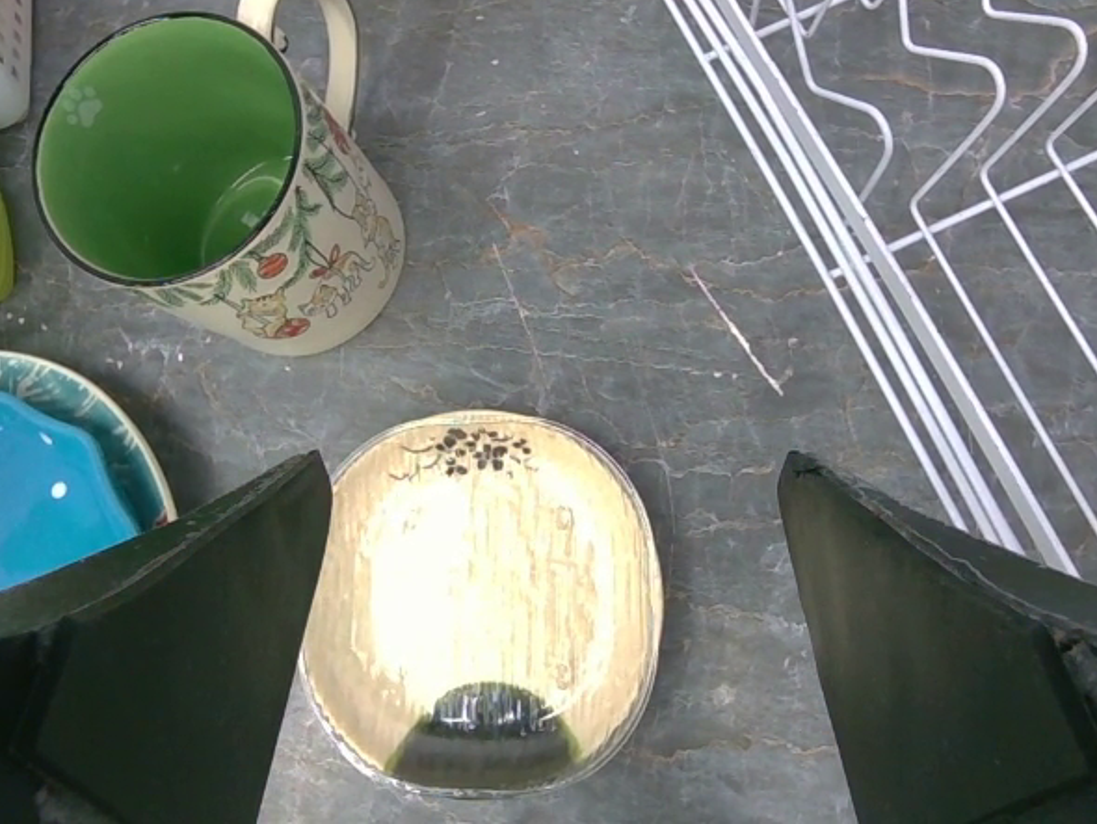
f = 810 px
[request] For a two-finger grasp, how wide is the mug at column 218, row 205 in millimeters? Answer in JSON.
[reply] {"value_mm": 110}
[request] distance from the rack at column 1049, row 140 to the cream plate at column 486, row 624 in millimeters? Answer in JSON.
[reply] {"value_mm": 314}
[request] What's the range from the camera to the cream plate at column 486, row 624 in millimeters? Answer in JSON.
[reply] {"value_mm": 331}
